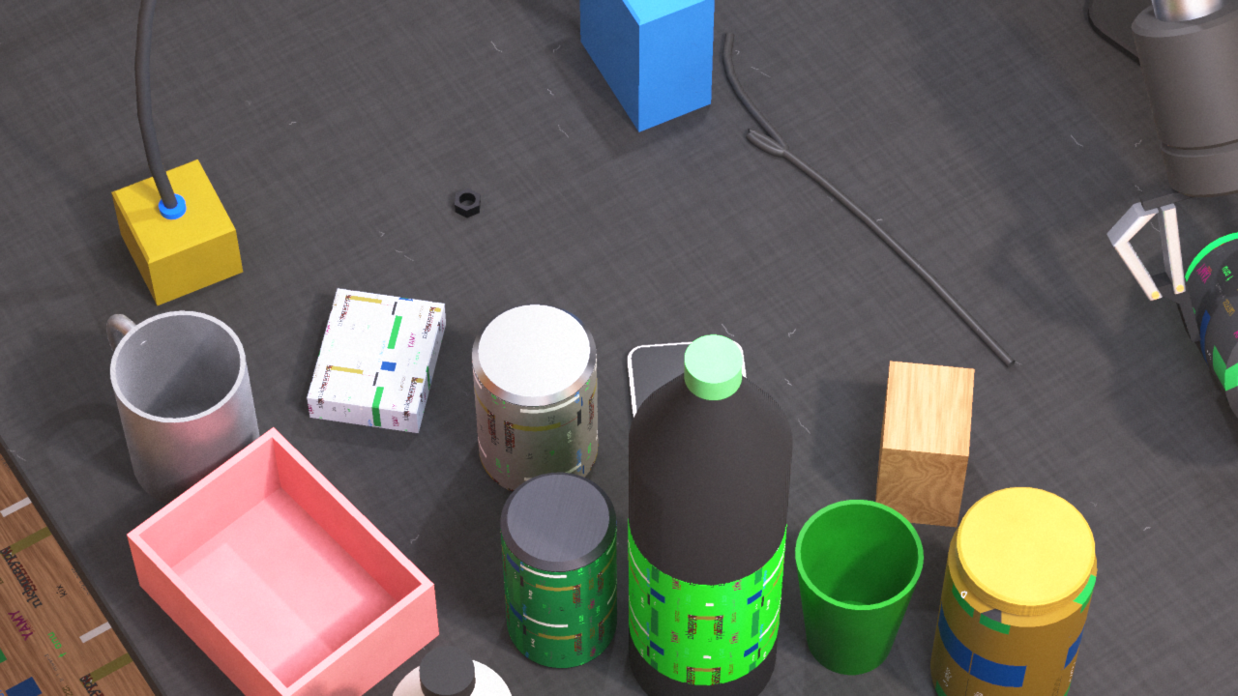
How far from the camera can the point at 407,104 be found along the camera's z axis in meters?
2.10

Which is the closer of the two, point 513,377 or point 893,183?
point 513,377

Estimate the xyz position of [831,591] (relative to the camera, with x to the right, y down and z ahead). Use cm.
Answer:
(12.7, 14.5, 187.1)

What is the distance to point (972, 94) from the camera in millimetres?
2108

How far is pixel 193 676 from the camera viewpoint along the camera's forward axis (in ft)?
6.10

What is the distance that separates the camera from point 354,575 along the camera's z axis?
6.219 ft

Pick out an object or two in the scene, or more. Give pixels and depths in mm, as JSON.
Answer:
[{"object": "nut", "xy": [465, 197], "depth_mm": 2056}, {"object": "mug", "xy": [180, 385], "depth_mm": 1950}]

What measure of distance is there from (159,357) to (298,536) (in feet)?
0.46

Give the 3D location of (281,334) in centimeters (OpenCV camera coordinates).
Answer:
(-21.5, -0.8, 199.9)

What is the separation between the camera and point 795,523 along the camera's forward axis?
6.295ft

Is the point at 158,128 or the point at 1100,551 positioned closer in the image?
the point at 1100,551

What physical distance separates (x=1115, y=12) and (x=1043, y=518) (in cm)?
51.9

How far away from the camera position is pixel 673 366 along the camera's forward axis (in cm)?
197.4

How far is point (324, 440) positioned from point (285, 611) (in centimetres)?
12.5

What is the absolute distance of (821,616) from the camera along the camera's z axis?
180.0 cm

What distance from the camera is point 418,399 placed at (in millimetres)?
1942

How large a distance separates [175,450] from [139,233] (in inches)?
7.03
